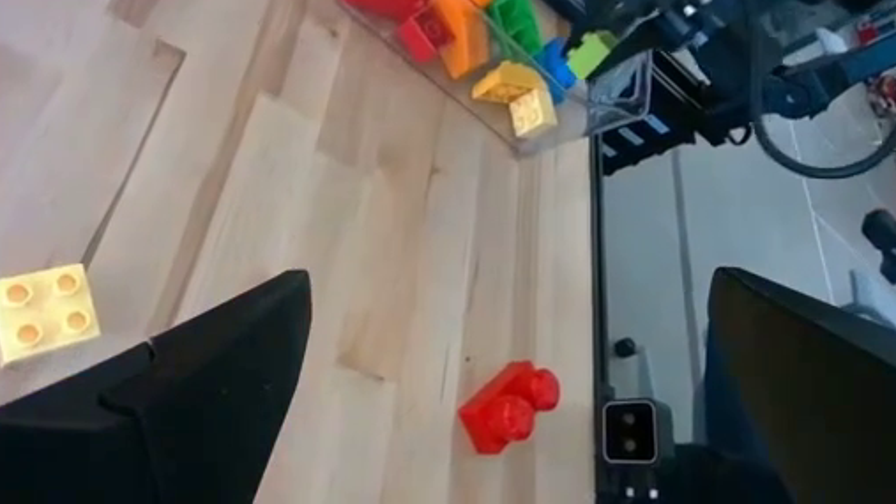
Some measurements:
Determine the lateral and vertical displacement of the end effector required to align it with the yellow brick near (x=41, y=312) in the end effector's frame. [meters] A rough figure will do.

left: 0.18, then down: 0.07

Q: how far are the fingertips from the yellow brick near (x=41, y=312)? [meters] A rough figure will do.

0.21

